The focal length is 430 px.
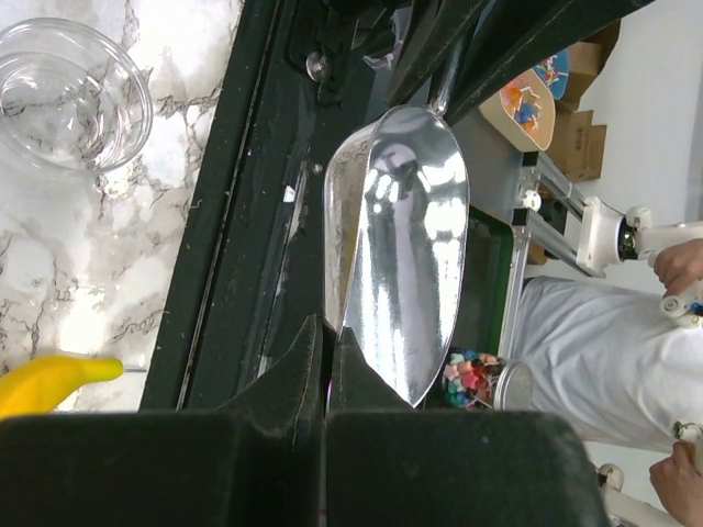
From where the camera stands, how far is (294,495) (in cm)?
6.2

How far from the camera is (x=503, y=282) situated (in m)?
0.707

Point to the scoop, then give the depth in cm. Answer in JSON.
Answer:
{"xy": [401, 240], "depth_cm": 16.0}

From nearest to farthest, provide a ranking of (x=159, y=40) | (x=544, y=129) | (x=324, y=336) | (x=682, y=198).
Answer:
(x=324, y=336)
(x=159, y=40)
(x=544, y=129)
(x=682, y=198)

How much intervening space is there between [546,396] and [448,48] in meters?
0.976

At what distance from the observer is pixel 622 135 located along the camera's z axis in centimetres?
216.4

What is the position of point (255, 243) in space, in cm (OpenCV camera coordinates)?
(-9.1, -2.4, 39.5)

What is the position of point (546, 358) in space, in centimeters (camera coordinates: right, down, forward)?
(42.6, 19.9, 95.0)

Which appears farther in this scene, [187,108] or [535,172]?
[535,172]

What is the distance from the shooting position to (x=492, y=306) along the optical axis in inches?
27.91

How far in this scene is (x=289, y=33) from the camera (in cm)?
40.1

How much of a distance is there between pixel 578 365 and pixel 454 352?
43.2cm

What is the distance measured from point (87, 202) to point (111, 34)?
4.71 inches

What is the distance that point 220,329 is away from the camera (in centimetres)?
37.7

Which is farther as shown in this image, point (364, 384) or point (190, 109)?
point (190, 109)

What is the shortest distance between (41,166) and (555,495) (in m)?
0.340

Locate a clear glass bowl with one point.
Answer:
[65, 94]

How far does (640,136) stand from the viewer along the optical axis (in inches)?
82.95

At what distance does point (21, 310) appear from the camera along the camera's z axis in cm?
27.5
